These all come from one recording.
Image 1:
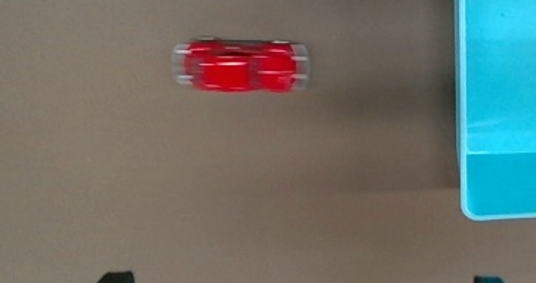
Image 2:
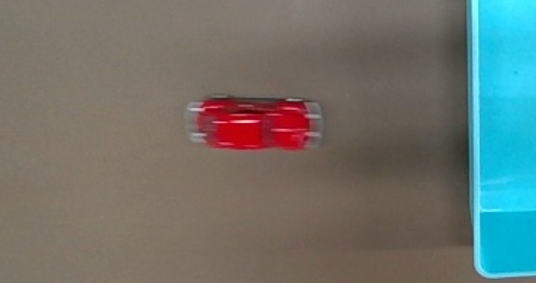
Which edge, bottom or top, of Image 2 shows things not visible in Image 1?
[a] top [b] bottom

[a] top

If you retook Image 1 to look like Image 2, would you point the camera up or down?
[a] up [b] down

[a] up

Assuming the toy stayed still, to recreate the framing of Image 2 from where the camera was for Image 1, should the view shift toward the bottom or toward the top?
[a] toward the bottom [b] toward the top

[b] toward the top

